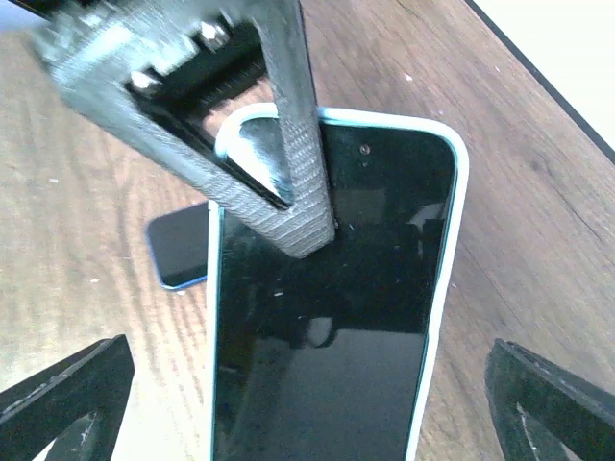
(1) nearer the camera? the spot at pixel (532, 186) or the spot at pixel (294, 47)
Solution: the spot at pixel (294, 47)
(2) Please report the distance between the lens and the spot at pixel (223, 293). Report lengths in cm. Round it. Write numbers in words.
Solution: twelve centimetres
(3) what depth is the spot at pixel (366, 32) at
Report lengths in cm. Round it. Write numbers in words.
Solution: forty-nine centimetres
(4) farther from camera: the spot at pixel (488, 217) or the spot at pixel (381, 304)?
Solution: the spot at pixel (488, 217)
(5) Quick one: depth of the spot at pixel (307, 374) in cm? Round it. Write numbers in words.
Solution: thirteen centimetres
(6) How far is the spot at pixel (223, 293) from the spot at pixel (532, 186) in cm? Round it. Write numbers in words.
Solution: thirty-nine centimetres
